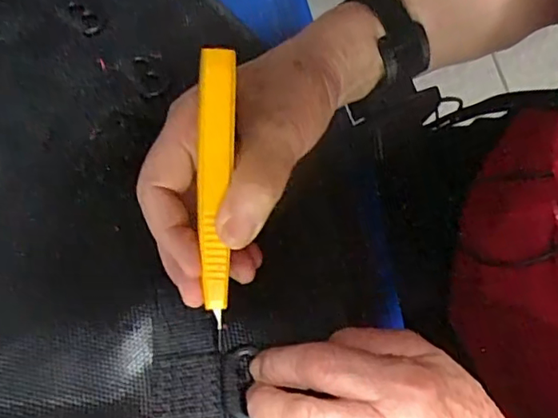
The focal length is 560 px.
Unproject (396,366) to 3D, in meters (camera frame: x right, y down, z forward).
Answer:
(0.055, 0.074, 0.265)

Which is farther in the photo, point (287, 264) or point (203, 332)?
point (287, 264)

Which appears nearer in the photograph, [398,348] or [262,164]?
[262,164]

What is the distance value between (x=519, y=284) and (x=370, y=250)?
0.358 ft

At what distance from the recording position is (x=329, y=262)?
0.438m

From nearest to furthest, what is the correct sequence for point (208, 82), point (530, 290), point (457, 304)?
point (208, 82)
point (530, 290)
point (457, 304)

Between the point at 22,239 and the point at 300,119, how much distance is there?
0.585ft

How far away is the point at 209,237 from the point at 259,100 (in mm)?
73

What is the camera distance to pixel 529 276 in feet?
1.217

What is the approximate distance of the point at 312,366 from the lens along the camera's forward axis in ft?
0.862

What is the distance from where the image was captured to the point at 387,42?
1.097 ft

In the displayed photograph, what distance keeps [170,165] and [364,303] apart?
23.2 cm

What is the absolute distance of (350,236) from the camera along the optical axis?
43.3cm

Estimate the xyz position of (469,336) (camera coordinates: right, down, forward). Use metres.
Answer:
(0.144, 0.097, 0.429)

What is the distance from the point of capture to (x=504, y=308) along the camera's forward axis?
392 millimetres

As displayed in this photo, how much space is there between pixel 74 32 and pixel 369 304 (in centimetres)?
30.8

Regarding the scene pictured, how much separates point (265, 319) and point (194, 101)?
0.216 metres

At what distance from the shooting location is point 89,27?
0.414 metres

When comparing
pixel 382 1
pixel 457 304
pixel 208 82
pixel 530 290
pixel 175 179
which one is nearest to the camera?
pixel 208 82

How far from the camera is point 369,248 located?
0.438m

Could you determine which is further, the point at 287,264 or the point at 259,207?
the point at 287,264

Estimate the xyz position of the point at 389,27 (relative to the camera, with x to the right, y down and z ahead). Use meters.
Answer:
(0.067, -0.109, 0.338)

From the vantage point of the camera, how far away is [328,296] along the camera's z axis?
446mm
